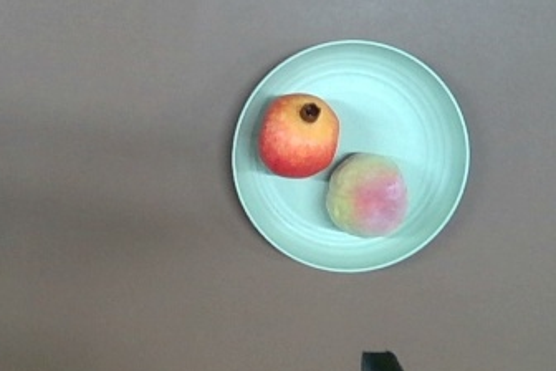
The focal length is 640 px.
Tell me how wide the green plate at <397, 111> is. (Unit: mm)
227 millimetres wide.
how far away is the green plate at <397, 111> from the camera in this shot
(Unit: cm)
62.3 centimetres from the camera.
